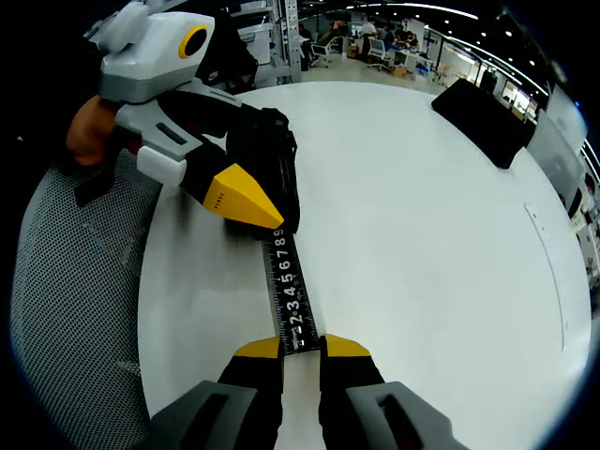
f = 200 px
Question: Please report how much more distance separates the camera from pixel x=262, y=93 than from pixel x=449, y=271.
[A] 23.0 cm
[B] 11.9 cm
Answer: [A]

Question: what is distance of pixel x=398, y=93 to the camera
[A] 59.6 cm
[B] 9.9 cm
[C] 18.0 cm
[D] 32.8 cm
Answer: [D]

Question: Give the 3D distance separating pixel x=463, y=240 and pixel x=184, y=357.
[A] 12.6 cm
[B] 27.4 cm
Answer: [B]

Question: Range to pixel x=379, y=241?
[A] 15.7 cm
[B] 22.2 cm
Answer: [A]

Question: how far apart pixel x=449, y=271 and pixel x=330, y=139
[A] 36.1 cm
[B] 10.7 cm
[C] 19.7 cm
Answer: [C]

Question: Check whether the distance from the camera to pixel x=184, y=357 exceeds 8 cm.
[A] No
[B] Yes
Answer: [B]

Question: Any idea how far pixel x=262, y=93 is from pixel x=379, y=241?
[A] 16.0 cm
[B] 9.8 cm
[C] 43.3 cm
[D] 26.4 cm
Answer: [C]

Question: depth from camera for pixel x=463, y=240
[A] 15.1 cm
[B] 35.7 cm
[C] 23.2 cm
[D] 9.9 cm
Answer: [A]

